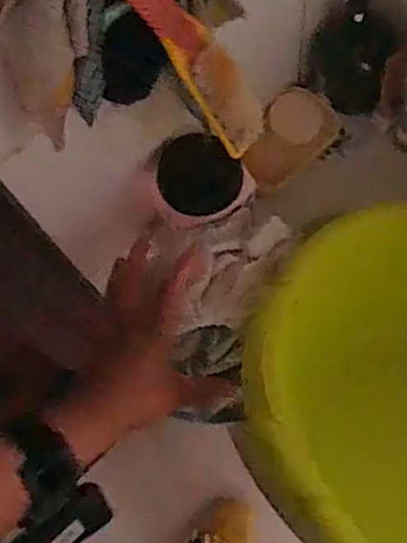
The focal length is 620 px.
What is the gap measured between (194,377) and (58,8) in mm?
355

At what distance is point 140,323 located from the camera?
1.720ft

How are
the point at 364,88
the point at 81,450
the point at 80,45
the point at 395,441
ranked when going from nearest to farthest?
the point at 80,45, the point at 81,450, the point at 364,88, the point at 395,441

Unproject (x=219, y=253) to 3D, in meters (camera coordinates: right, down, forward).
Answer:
(0.014, -0.018, 0.537)

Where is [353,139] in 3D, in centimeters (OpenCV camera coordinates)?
(17.1, -15.2, 69.0)

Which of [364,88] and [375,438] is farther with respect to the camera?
[375,438]

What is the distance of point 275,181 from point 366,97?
0.14 meters

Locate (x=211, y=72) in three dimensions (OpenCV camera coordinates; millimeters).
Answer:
(5, -119, 357)

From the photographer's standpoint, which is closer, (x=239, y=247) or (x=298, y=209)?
(x=239, y=247)

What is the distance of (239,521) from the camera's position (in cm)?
122.5

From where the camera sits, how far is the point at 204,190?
1.959 ft

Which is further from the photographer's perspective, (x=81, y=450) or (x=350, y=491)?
(x=350, y=491)

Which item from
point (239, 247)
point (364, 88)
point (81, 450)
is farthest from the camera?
point (364, 88)

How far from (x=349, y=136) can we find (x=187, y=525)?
81.4 cm

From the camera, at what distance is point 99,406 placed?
482mm

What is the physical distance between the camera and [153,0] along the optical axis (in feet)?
1.11

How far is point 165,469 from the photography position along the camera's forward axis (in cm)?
118.4

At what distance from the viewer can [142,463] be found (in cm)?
116.9

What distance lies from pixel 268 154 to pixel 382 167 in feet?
0.53

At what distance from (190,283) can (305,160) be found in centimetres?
22.5

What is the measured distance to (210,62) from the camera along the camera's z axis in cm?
35.4

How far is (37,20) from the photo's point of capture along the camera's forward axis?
315mm

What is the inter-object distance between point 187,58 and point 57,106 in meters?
0.09
